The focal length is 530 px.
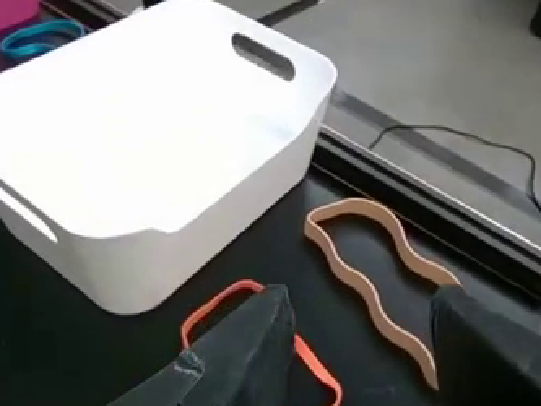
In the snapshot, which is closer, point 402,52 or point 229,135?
point 229,135

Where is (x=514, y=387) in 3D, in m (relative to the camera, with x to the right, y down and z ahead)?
(0.033, 0.025, 0.068)

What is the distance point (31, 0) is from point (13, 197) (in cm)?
29.8

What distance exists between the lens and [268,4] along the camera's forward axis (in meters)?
2.306

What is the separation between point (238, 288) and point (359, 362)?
82mm

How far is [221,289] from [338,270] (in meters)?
0.071

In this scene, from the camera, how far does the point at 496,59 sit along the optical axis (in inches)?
84.48

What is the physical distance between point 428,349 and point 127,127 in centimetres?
24.3

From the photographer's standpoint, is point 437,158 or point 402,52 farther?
point 402,52

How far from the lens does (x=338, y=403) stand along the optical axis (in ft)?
0.882

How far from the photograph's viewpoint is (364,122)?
1.802 m

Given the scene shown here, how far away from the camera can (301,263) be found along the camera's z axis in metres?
0.330

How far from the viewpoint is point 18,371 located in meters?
0.275

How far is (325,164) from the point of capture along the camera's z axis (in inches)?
15.12

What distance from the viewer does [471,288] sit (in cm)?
32.0

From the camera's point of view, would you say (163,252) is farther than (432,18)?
No

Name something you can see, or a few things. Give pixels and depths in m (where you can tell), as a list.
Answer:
- white basket (151, 135): 0.382 m
- tan wavy band (366, 286)
- orange band (317, 369)

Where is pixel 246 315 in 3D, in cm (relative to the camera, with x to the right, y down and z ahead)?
(-0.4, 1.9, 8.7)
